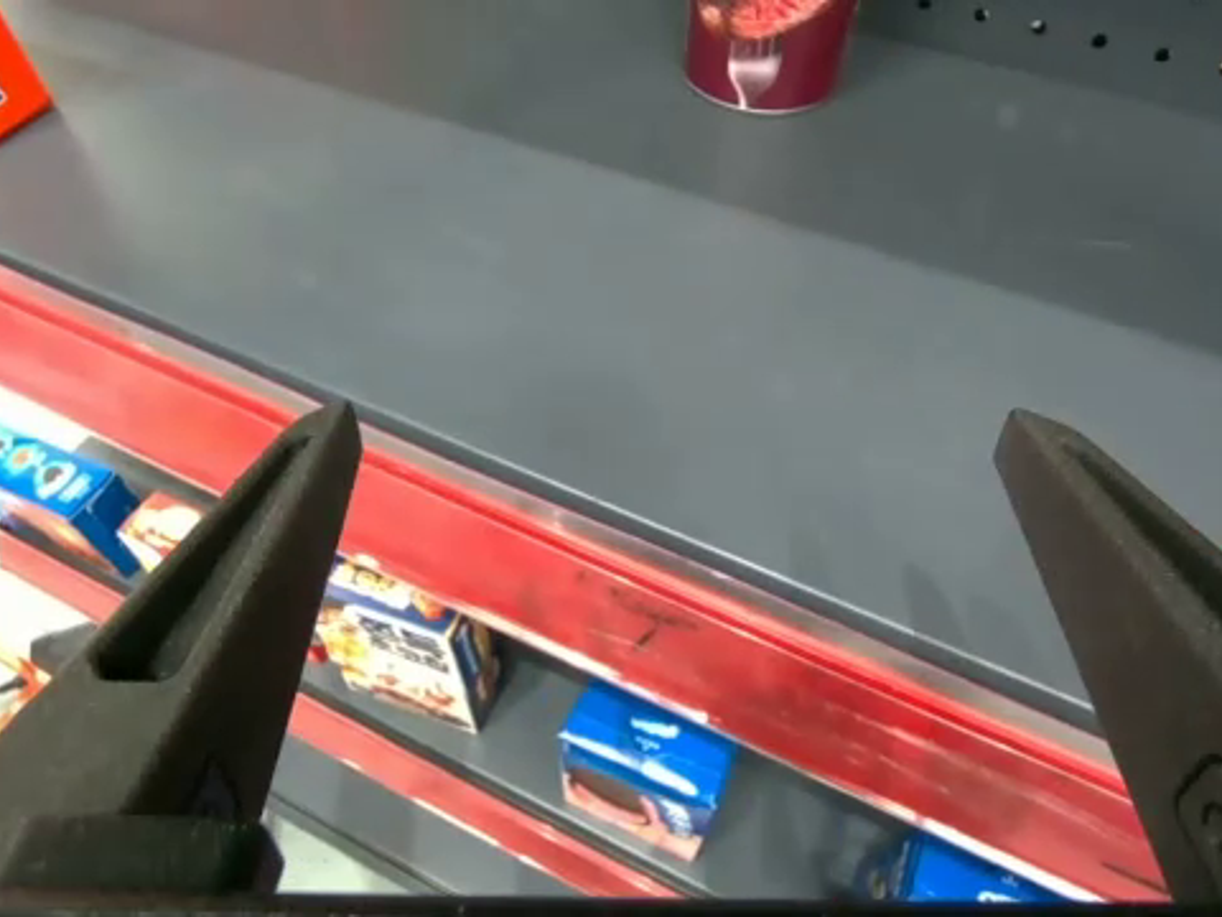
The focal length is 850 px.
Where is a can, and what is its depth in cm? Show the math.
Location: (767, 47)
Edge pixels: (686, 57), (841, 57)
Size in the image = 841 - 686 = 155 px
Real size ≈ 6.3 cm
Depth = focal length * real size / size in the image = 850 * 6.3 / 155 = 34.5 cm
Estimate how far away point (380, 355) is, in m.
0.251
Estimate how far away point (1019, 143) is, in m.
0.330
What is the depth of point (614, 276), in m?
0.278
